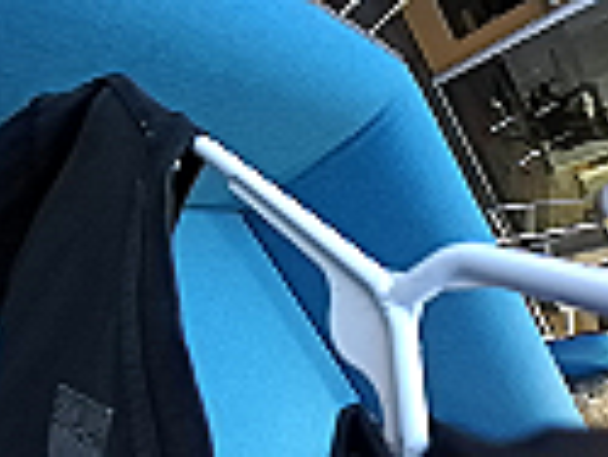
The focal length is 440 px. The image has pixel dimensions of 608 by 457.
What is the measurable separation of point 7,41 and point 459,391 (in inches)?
31.22

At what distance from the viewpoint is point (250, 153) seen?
56.0cm

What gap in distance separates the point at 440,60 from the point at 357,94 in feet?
10.965

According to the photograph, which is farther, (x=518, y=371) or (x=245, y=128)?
(x=518, y=371)

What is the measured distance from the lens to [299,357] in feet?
2.427

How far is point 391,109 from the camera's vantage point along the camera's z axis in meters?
0.607

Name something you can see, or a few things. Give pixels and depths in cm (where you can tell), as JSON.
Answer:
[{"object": "blue upholstery", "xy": [294, 99], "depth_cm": 50.1}, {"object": "white hanger", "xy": [381, 303]}, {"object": "dark fabric", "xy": [75, 245]}]

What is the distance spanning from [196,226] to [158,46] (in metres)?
0.339

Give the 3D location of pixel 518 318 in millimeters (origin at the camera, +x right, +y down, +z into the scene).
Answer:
(349, 147, 712)

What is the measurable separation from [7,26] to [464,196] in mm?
581

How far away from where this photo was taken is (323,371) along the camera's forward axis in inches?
30.51

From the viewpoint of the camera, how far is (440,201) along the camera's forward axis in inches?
25.14

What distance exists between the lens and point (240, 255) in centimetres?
71.6

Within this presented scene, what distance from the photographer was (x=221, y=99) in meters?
0.450

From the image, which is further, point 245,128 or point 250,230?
point 250,230

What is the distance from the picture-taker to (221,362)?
2.002ft

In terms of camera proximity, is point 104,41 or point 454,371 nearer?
point 104,41

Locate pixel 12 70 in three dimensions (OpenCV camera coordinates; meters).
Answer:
(-0.222, -0.120, 0.329)
